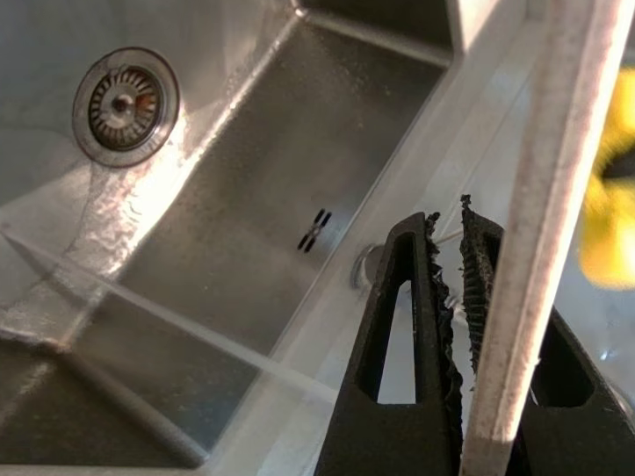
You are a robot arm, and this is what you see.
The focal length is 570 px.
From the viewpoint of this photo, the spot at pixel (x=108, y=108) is 21.6 in away.
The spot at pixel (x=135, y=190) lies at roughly 23.7 in from the camera.
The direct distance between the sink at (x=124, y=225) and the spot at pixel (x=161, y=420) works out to 7.7 in.
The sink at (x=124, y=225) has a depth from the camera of 23.8 in.
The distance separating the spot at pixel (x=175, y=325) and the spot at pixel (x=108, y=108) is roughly 8.2 in.
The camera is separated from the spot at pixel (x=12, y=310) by 21.5 in.
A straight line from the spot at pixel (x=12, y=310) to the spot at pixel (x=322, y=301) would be 10.8 in long.
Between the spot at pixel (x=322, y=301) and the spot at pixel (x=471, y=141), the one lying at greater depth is the spot at pixel (x=471, y=141).
